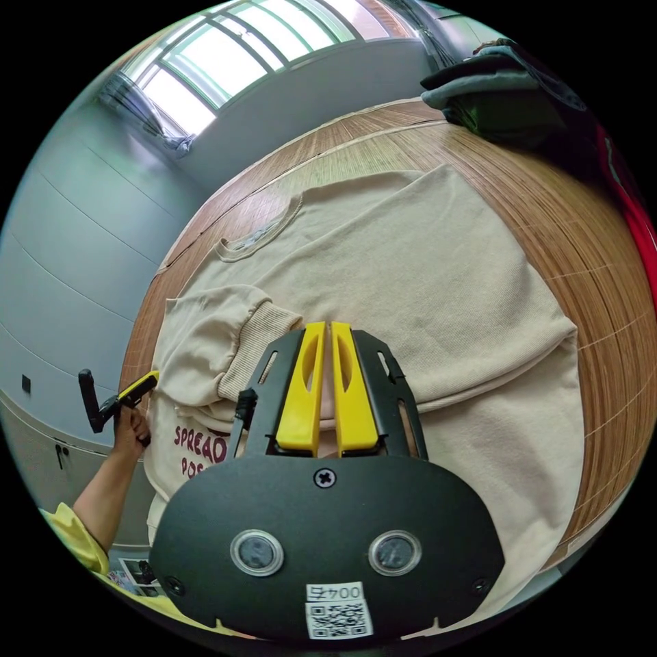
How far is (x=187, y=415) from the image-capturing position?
240 millimetres

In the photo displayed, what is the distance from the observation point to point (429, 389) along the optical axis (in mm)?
133

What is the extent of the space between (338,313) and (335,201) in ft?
0.77

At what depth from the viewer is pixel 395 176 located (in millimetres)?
243

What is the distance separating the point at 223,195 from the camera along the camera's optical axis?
2.997 ft

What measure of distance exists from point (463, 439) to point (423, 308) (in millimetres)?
114

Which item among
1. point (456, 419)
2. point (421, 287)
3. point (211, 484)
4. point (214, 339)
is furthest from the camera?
point (214, 339)

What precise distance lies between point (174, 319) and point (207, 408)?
33.5 centimetres

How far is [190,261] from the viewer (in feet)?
1.93

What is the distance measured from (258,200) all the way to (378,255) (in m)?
0.54

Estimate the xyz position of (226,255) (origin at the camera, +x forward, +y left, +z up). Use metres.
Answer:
(0.402, 0.251, 0.192)

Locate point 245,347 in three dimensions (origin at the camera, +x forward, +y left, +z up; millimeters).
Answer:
(212, 99, -14)

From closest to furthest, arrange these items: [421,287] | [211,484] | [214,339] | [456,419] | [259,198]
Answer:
[211,484] < [456,419] < [421,287] < [214,339] < [259,198]

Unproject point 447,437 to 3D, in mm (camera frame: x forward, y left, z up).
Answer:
(117, -90, -78)

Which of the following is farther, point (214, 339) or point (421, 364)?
point (214, 339)

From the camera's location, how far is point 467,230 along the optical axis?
16.2cm

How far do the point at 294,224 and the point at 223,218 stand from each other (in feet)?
1.73

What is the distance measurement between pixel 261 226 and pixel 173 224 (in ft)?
6.59

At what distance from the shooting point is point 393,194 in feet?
0.76

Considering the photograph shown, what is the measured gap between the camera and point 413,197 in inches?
8.45

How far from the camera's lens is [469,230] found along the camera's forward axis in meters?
0.16

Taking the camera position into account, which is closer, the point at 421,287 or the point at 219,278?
the point at 421,287
